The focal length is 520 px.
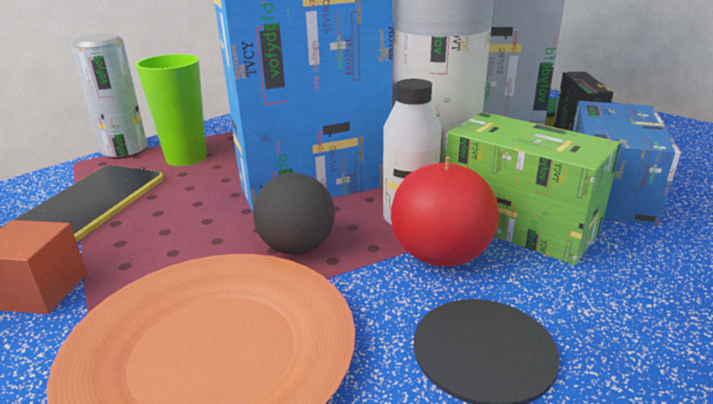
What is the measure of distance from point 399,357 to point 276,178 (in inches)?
6.74

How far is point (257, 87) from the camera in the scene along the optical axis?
44.0cm

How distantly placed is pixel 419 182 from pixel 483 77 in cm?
14.7

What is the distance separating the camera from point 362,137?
0.500 meters

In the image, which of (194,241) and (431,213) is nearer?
(431,213)

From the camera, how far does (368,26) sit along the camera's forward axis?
453mm

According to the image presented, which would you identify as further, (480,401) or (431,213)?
(431,213)

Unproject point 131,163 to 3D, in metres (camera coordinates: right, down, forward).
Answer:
(-0.259, -0.044, 0.600)

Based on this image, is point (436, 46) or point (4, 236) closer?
point (4, 236)

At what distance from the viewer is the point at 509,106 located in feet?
1.849

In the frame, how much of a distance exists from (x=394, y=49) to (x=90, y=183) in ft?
1.110

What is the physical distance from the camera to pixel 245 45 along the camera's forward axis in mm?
421

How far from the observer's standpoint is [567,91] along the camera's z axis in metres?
0.596

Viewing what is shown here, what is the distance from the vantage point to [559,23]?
51.8 centimetres

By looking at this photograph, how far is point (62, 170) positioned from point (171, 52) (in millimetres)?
461

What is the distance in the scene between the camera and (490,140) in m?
0.421

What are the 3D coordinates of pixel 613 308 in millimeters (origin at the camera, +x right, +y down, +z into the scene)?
(182, 75, 370)
